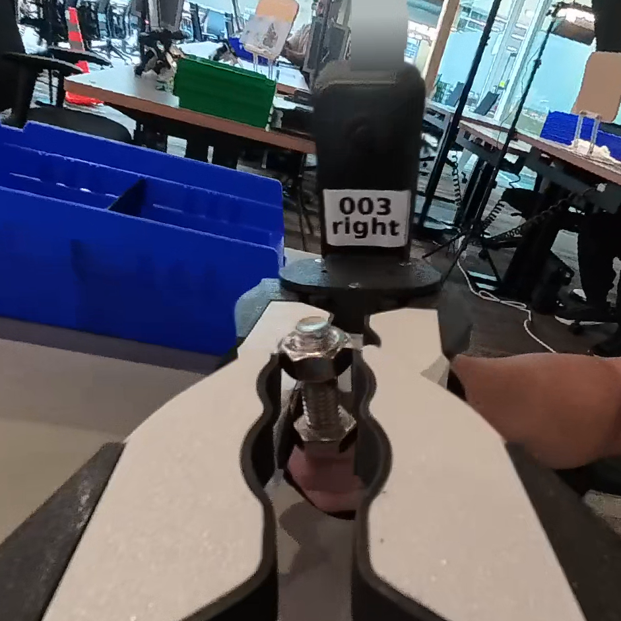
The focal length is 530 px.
Give me the depth of point x=563, y=140. [metres]
2.84 m

If I drew a straight line from point x=563, y=140 to point x=587, y=233, how long would it be? [metres]
0.49 m

Less than 5 m between the lens and point x=255, y=60? Yes or no?
yes

